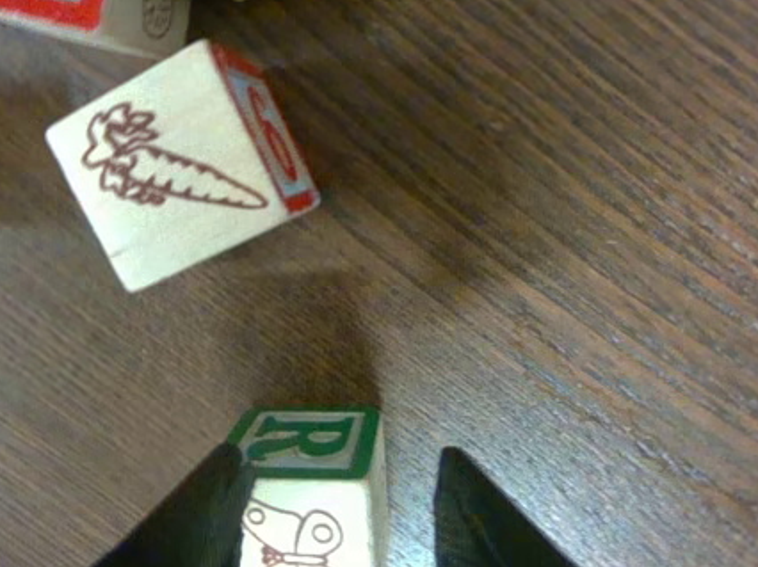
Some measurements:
If a push sent the green-edged block at (299, 443) sliding away from the numeral block at (177, 151), which direction would it head from the camera's viewpoint, left or right?
Answer: right
Suppose the numeral block at (177, 151) gets towed away from the green-edged block at (299, 443). Which side of the numeral block at (177, 151) is at the front, right or left?
Answer: left
